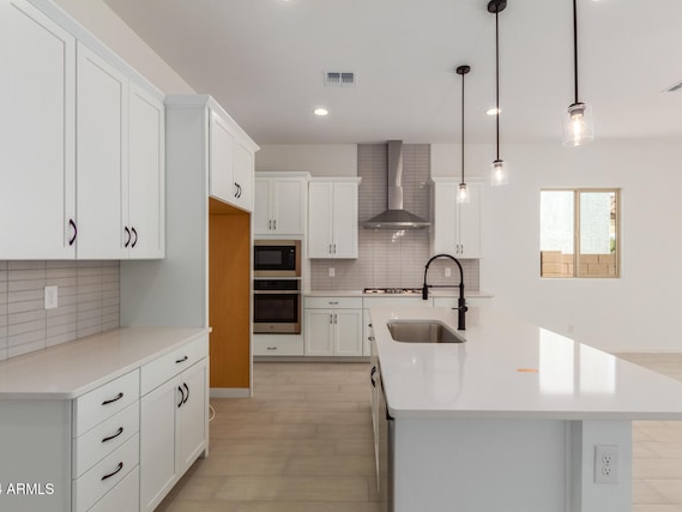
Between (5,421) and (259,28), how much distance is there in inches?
100

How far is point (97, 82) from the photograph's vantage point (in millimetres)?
1891

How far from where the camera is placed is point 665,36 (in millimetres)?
2687

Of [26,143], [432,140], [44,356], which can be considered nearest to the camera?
[26,143]

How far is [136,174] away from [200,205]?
1.39ft

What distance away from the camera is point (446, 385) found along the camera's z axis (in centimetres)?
132

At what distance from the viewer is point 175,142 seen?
2586 millimetres

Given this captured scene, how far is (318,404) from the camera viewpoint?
3459 millimetres

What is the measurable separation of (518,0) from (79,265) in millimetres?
3023

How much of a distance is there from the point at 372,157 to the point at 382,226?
980mm

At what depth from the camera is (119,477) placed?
1.65 metres

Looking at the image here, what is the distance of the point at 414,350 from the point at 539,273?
4179mm

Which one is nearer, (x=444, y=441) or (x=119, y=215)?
(x=444, y=441)

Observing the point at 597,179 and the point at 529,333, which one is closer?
the point at 529,333

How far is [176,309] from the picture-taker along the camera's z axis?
2.58 metres

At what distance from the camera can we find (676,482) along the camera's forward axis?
2232 millimetres

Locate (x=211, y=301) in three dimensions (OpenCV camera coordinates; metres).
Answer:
(-1.18, 0.42, 3.62)

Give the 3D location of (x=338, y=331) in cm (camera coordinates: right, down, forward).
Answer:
(-2, 92, 476)

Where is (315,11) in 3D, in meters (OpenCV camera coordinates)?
(-0.16, -1.55, 2.48)

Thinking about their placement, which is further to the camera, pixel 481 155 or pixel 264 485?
pixel 481 155

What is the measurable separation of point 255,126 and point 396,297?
2.64 m

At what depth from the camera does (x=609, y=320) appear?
5147 millimetres

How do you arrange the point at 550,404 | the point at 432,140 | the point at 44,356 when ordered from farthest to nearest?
1. the point at 432,140
2. the point at 44,356
3. the point at 550,404
